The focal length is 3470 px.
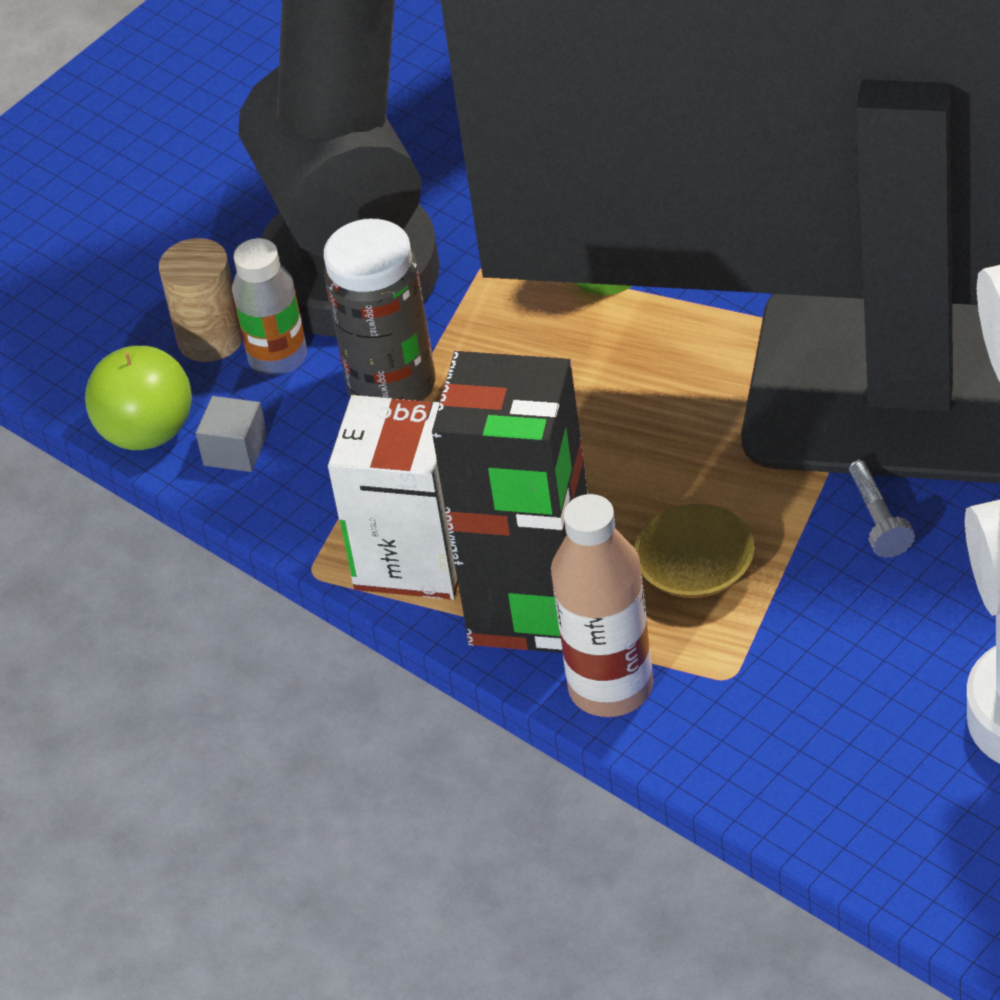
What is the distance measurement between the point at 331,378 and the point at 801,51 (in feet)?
1.492

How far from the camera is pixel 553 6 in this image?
2163 mm

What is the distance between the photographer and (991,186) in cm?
220.9

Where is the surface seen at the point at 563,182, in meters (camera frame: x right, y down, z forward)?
(0.042, -0.208, 2.275)

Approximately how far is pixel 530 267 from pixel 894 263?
25.5cm

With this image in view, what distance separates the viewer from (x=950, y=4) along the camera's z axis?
6.901ft

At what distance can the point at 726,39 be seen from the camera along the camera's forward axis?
2157 mm

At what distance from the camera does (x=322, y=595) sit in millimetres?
2297

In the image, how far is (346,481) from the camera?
221.2cm

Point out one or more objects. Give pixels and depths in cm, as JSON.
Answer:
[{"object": "bottle", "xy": [267, 310], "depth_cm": 239.0}, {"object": "box", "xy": [392, 499], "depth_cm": 221.6}]

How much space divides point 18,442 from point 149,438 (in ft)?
3.210

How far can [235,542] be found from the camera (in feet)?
7.665

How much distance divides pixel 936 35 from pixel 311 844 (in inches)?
43.59

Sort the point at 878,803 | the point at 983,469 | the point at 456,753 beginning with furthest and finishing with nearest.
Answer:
the point at 456,753
the point at 983,469
the point at 878,803

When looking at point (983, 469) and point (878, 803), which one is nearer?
point (878, 803)

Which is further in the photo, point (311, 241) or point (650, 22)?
point (311, 241)

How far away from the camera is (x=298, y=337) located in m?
2.425

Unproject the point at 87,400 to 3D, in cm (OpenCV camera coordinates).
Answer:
(-28.2, -6.8, 237.5)
